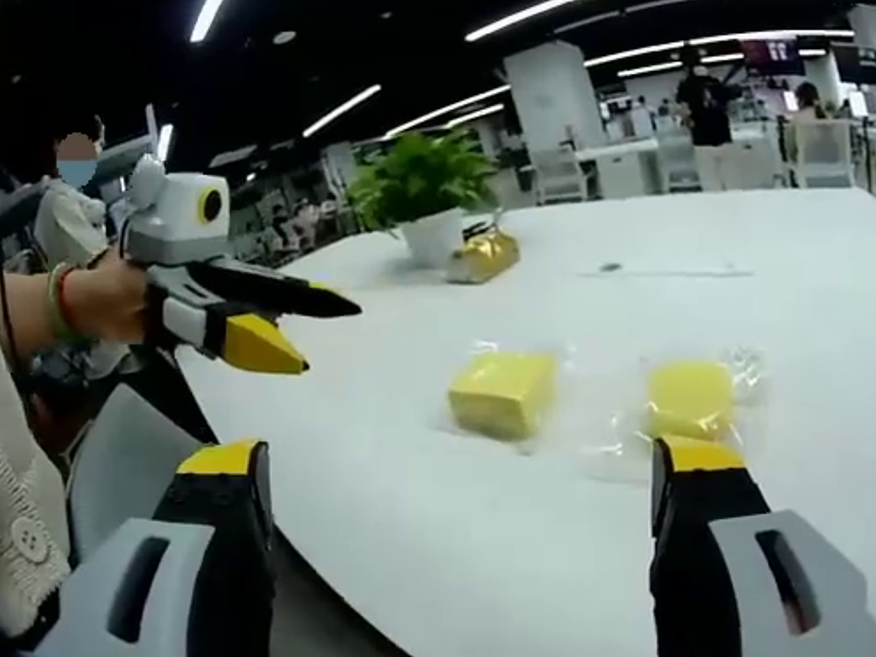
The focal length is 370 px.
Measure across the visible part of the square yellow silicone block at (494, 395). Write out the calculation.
Actual size ≈ 9.7 cm
Edges: (449, 395), (551, 395)
Size in the image = 551 - 449 = 102 px
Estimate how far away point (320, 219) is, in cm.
482.8
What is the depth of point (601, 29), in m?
4.430
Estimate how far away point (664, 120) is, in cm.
442.5
